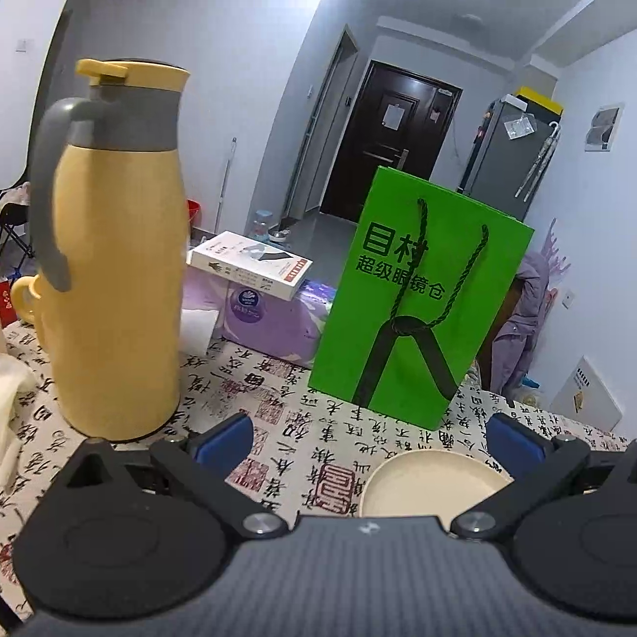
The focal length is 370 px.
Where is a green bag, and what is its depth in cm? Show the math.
Location: (421, 303)
Endpoints: (341, 274), (489, 329)
Span in pixels = √((489 - 341)² + (329 - 274)²) = 158 px
Real span ≈ 17.1 cm
Distance = focal length × real span / span in pixels = 370 × 17.1 / 158 = 40.0 cm
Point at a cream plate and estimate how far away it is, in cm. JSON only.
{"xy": [430, 482], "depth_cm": 36.4}
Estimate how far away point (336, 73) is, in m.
3.137
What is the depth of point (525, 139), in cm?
241.4
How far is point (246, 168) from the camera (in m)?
2.319
